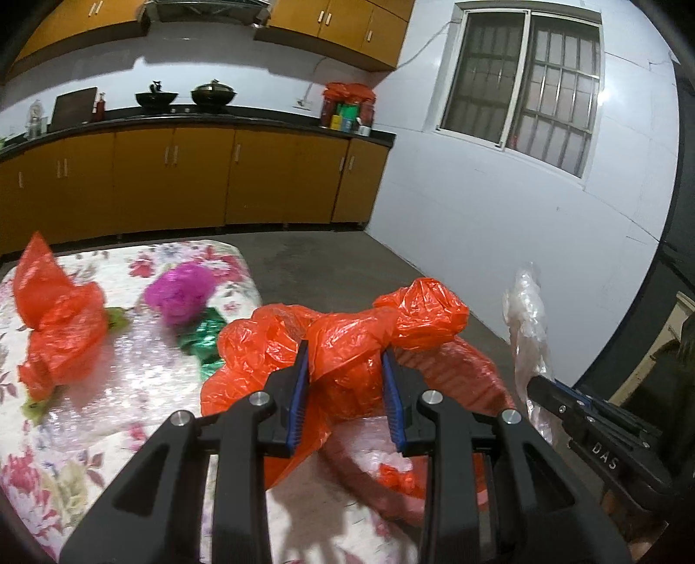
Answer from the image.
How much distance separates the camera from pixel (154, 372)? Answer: 21.3 cm from the camera.
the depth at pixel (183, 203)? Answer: 135.4 cm or so.
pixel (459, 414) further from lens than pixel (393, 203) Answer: No
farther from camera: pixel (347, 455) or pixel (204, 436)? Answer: Pixel (347, 455) is deeper.
